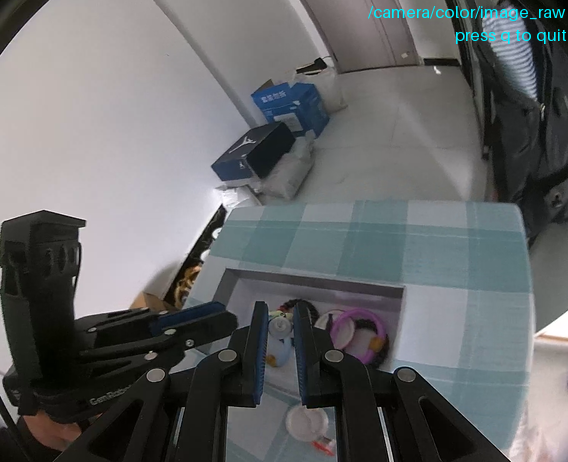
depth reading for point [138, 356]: 9.3 centimetres
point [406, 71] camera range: 149.0 centimetres
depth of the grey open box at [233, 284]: 25.6 centimetres
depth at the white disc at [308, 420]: 16.7 centimetres
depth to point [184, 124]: 95.9 centimetres
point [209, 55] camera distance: 98.4 centimetres
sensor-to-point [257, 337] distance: 8.6 centimetres
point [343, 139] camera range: 119.3 centimetres
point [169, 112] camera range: 88.7 centimetres
